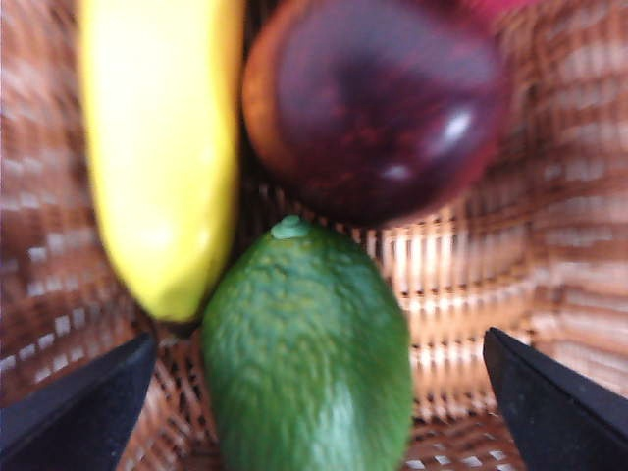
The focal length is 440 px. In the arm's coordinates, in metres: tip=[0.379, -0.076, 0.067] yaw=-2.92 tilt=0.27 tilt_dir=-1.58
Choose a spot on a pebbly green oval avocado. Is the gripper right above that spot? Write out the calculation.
Pebbly green oval avocado: pixel (306, 347)
Going straight down, the gripper lands at: (324, 343)
Gap right in the picture ~ -0.006 m
Gap up in the picture ~ 0.005 m
Picture right, in the arm's axes = (cos(yaw), sin(yaw)) = (cos(-2.92), sin(-2.92)) = (-0.976, -0.220)
Picture up, in the arm's axes = (-sin(yaw), cos(yaw)) = (0.220, -0.976)
Move = gap right * picture right + gap up * picture up = -0.006 * (-0.976, -0.220) + 0.005 * (0.220, -0.976) = (0.007, -0.004) m
New position = tip + move = (0.379, -0.076) + (0.007, -0.004) = (0.386, -0.080) m
Distance to move = sqrt(0.007**2 + (-0.004)**2) = 0.008 m
Lined up (within 0.02 m)? 0.008 < 0.02, so yes
